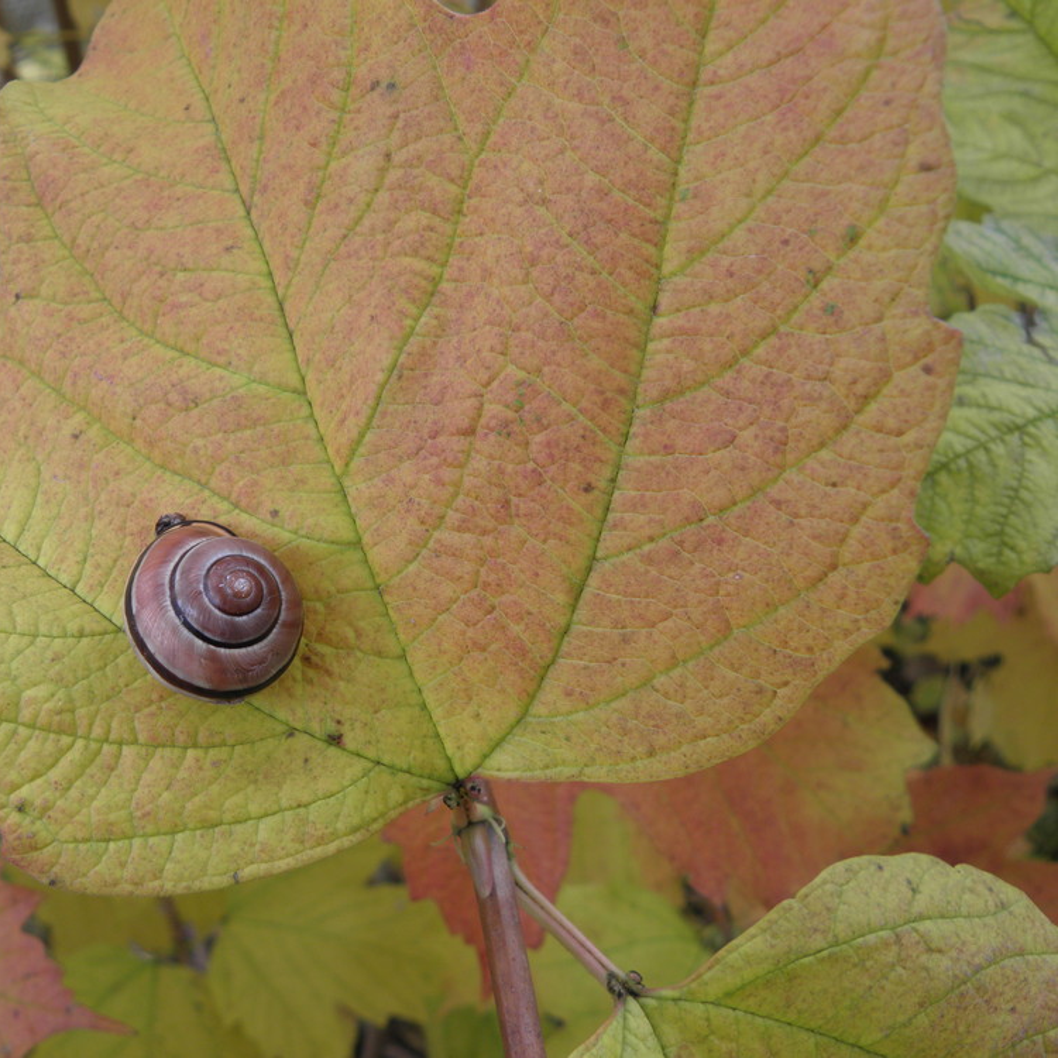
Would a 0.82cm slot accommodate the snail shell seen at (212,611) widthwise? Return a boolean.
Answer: False
